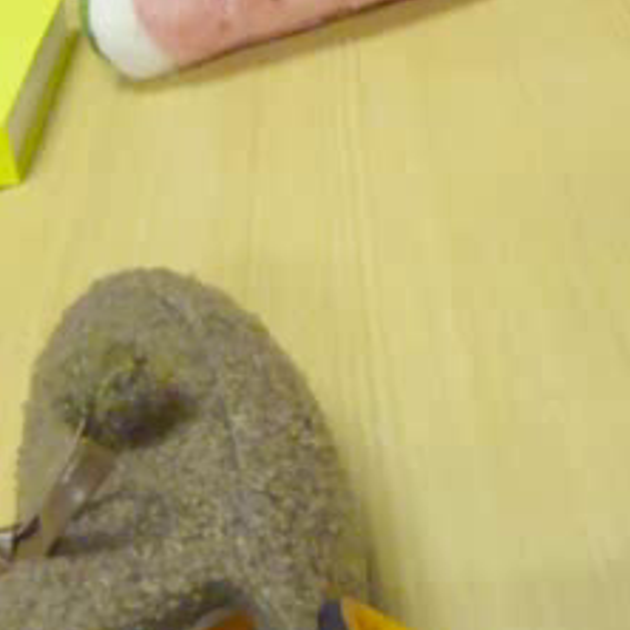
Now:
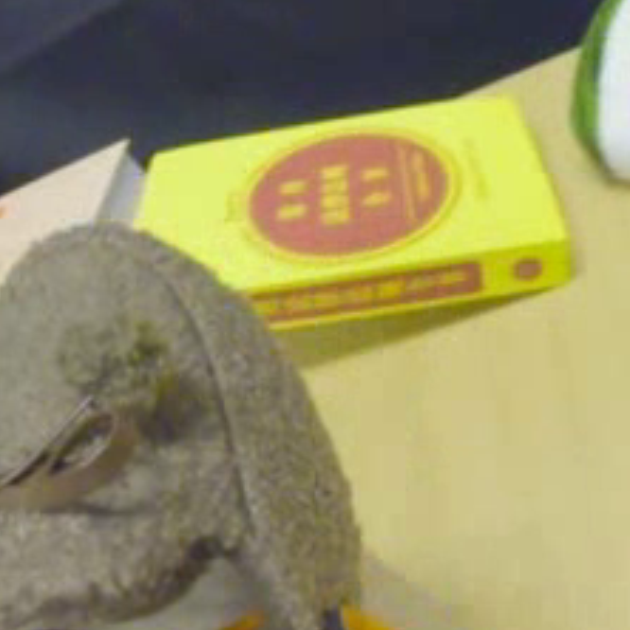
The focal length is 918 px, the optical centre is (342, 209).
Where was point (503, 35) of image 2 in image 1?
out of view
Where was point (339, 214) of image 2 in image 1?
out of view
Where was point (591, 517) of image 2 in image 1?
out of view
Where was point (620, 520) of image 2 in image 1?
out of view
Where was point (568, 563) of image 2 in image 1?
out of view
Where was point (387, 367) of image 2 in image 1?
out of view
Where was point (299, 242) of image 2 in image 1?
out of view
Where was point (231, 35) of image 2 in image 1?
out of view
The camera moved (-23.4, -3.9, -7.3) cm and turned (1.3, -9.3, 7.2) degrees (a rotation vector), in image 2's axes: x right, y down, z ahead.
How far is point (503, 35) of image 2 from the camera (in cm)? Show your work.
Match in image 1: out of view, so can't triangulate
Depth ≈ 83.8 cm
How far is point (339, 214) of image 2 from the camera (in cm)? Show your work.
Match in image 1: out of view, so can't triangulate
Depth ≈ 56.5 cm
